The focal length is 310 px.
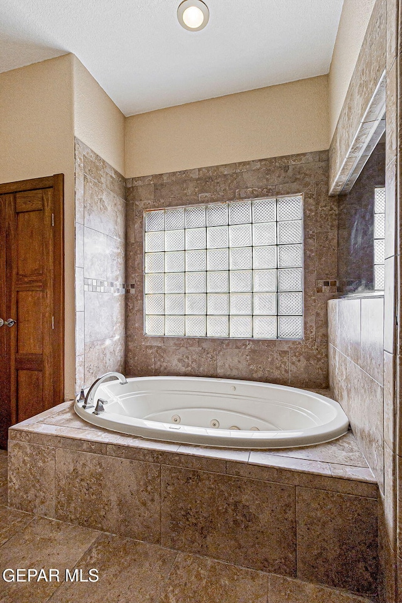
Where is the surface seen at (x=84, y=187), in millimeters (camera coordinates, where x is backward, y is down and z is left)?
(-2188, -810, 827)

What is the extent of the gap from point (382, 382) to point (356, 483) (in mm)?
387

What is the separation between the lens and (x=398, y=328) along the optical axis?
37.3 inches

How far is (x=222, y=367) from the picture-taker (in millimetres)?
2494

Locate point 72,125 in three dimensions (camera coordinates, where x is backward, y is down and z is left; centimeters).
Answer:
(-209, -119, 87)

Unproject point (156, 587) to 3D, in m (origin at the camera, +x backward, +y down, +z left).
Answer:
(-1.15, 1.07, 0.17)

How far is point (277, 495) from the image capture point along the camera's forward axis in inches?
47.0

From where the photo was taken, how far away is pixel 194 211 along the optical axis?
263 centimetres

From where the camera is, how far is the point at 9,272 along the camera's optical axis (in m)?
2.23

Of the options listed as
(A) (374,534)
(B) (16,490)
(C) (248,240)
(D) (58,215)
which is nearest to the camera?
(A) (374,534)

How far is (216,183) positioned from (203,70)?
30.3 inches

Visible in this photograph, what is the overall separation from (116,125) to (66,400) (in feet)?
7.37

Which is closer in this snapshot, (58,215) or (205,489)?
(205,489)

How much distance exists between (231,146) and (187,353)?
1.73m

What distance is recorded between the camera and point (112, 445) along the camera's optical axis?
1.42 m

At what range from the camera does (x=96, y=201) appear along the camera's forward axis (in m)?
2.33

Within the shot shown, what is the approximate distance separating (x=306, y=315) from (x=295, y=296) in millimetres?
173

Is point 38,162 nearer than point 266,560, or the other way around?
point 266,560

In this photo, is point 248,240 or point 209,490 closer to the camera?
point 209,490

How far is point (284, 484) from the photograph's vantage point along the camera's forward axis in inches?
46.8

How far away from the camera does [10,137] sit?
223 centimetres

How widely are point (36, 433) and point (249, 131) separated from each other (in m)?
2.50

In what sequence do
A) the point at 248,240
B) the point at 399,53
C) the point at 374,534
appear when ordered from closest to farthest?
the point at 399,53, the point at 374,534, the point at 248,240
